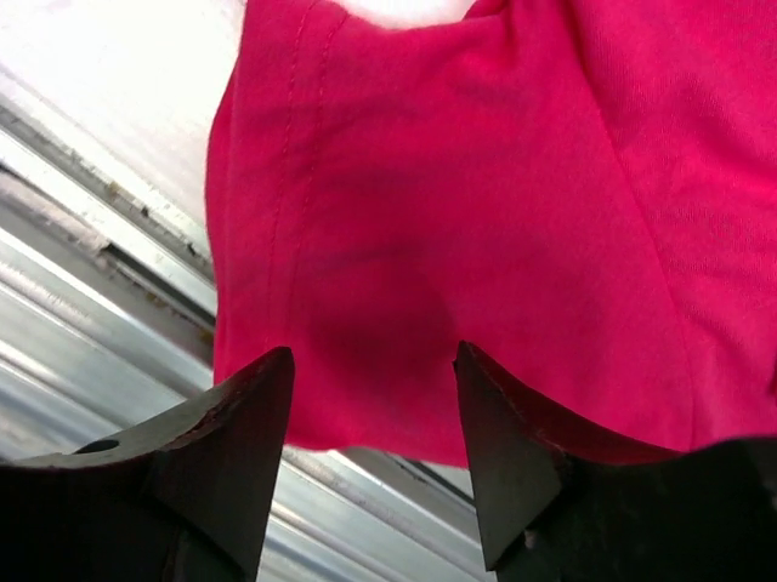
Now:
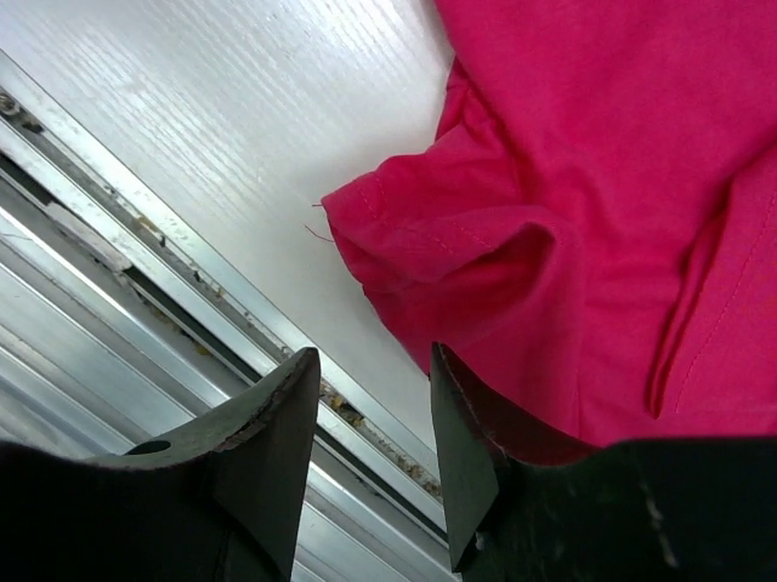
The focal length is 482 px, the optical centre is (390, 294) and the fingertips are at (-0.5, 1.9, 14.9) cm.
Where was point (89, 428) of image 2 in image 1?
[93, 430]
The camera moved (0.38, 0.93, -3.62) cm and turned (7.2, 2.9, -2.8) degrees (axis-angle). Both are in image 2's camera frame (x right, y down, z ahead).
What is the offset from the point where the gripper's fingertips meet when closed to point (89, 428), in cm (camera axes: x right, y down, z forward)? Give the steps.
In image 1: (93, 430)
Lens distortion: small
With the camera's turn undone = (93, 430) rotated by (-7.2, -2.9, 2.8) degrees = (36, 487)
Shift in y = 487 - 428 = 59 px
Pixels from centre = 487 - 294 = 193 px
Depth = (focal length × move down - pixels from centre × move ahead) / shift = (482 × 0.93 - 193 × (-3.62)) / 59 = (448.26 - (-698.66)) / 59 = 1146.92 / 59 = 19.4 cm
Right of the camera ≈ -12.3 cm
Down from the camera ≈ 5.5 cm
From the fingertips = (right, down, depth) - fingertips = (-12.3, 5.5, 19.4) - (-0.5, 1.9, 14.9) = (-11.8, 3.6, 4.5) cm
Between the fingers? no
